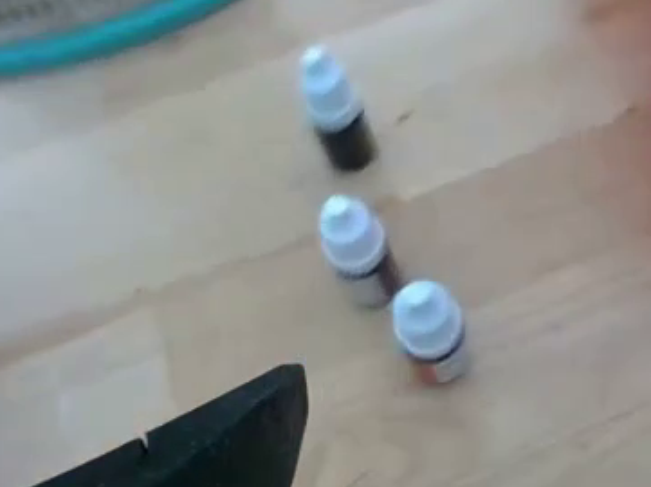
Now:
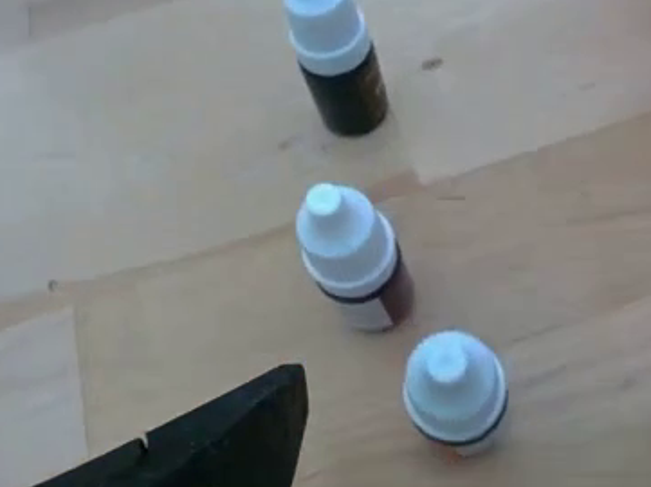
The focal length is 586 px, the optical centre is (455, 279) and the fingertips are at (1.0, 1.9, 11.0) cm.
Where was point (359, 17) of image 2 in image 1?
[352, 90]
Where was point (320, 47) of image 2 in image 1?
[326, 112]
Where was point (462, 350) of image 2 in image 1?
[428, 291]
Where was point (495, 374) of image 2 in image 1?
[451, 308]
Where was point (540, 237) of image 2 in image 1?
[488, 229]
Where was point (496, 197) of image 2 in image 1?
[456, 204]
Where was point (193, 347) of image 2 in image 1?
[243, 327]
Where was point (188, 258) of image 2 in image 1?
[235, 266]
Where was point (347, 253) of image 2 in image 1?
[352, 240]
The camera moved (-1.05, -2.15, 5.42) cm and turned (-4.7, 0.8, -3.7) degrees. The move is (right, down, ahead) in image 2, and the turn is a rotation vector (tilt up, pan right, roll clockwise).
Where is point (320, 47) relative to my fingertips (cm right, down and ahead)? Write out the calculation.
In image 1: (326, 112)
Lens distortion: small
Without the rotation = (326, 112) rotated by (4.7, -0.8, 3.7) degrees = (327, 49)
Shift in x = 327 - 320 = 7 px, too small to triangulate
Depth by eye ~ 13.4 cm
Right of the camera = (x - centre x) * depth / focal length = (320 - 455) * 13.4 / 586 = -3.1 cm
Down from the camera = (y - centre y) * depth / focal length = (47 - 279) * 13.4 / 586 = -5.3 cm
From the fingertips = (right, down, depth) - fingertips = (-3.1, -5.3, 13.4) - (1.0, 1.9, 11.0) = (-4.1, -7.2, 2.4) cm
Between the fingers? no
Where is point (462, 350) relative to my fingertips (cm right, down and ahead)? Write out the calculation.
In image 1: (428, 291)
Lens distortion: small
Without the rotation = (428, 291) rotated by (4.7, -0.8, 3.7) degrees = (421, 241)
Shift in y = 241 - 350 = -109 px
Pixels from centre = 241 - 279 = -38 px
Depth = (focal length * move down - pixels from centre * move ahead) / shift = (586 * (-2.15) - (-38) * 5.42) / (-109) = (-1259.9 - (-205.96)) / (-109) = -1053.94 / (-109) = 9.7 cm
Right of the camera = (x - centre x) * depth / focal length = (462 - 455) * 9.7 / 586 = 0.1 cm
Down from the camera = (y - centre y) * depth / focal length = (350 - 279) * 9.7 / 586 = 1.2 cm
From the fingertips = (right, down, depth) - fingertips = (0.1, 1.2, 9.7) - (1.0, 1.9, 11.0) = (-0.9, -0.7, -1.3) cm
Between the fingers? maybe
